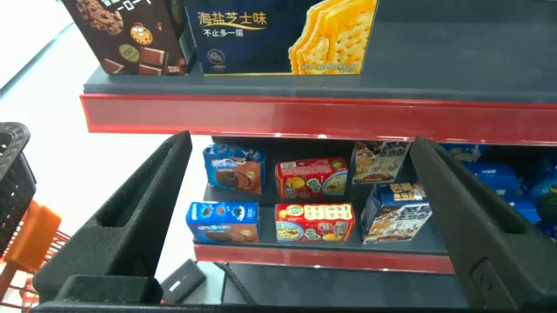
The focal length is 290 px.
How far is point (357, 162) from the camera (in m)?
0.569
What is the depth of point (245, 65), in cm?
25.4
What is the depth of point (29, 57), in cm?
157.5
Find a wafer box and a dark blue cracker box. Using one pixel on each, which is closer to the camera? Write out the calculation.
Wafer box: pixel (264, 37), depth: about 23.3 cm
Dark blue cracker box: pixel (221, 222), depth: about 50.8 cm
Compare the depths: 23.3 < 50.8
Closer: wafer box
